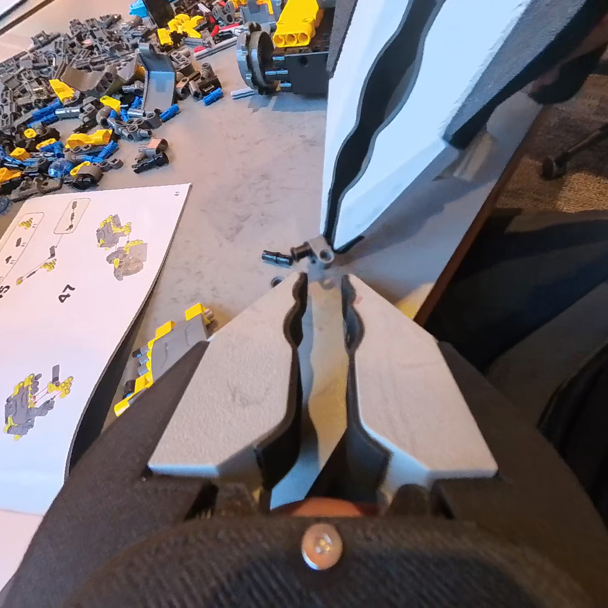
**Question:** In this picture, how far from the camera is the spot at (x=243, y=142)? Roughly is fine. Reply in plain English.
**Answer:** The range from the camera to the spot at (x=243, y=142) is 23 cm.

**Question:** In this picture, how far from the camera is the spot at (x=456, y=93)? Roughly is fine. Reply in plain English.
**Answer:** The range from the camera to the spot at (x=456, y=93) is 10 cm.

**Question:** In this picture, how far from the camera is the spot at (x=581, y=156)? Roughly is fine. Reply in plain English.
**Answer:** The range from the camera to the spot at (x=581, y=156) is 94 cm.

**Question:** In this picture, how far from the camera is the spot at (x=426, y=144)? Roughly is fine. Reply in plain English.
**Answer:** The range from the camera to the spot at (x=426, y=144) is 11 cm.

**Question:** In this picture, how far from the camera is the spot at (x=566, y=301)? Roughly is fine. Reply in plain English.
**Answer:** The range from the camera to the spot at (x=566, y=301) is 23 cm.

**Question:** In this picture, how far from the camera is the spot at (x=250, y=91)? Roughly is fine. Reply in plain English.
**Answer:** The range from the camera to the spot at (x=250, y=91) is 25 cm.

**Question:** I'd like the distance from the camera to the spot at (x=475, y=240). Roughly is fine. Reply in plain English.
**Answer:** The camera sees the spot at (x=475, y=240) at a depth of 29 cm.

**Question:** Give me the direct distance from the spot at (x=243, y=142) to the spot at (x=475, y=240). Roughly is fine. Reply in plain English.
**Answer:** distance from the spot at (x=243, y=142) to the spot at (x=475, y=240) is roughly 20 cm

